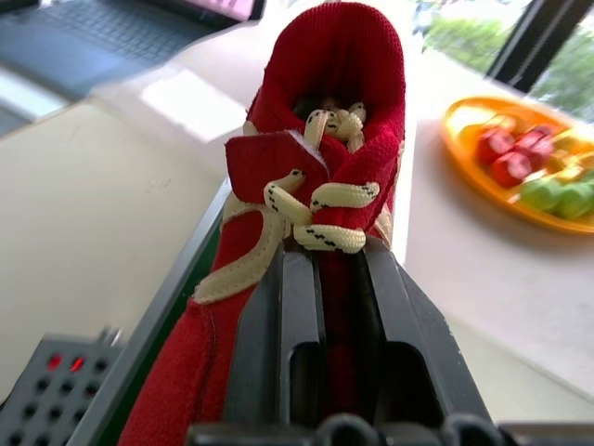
quick check: the point at <353, 222> or the point at <263, 251> closer to cam? The point at <353, 222>
The red shoe at <324, 176> is how far from the camera (centimetres)? About 9.2 cm
So how far is the red shoe at <324, 176> from the point at <202, 77> (centimetres)? About 31.1 cm
